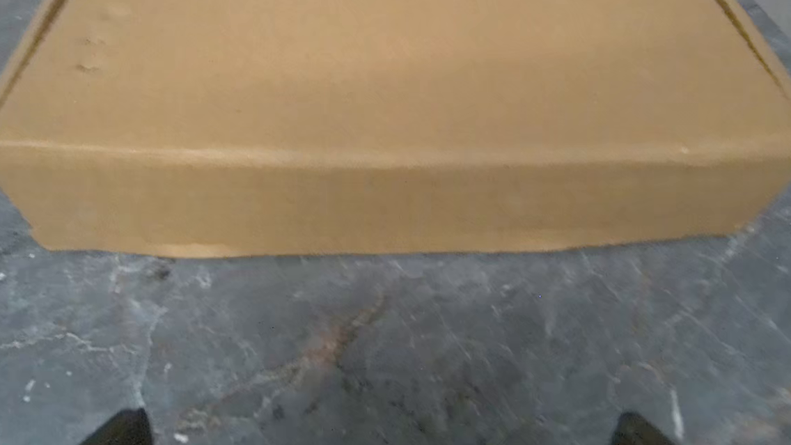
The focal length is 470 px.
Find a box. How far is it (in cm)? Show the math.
Position in the image: (369, 72)
Edges: (1, 73), (786, 73)
Size in pixels = 786 - 1 = 785 px
True size ≈ 27.8 cm
Distance from the camera = focal length * true size / size in pixels = 470 * 27.8 / 785 = 16.6 cm
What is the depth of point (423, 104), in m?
0.159
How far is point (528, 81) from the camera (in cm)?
16.6
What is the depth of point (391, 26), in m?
0.181
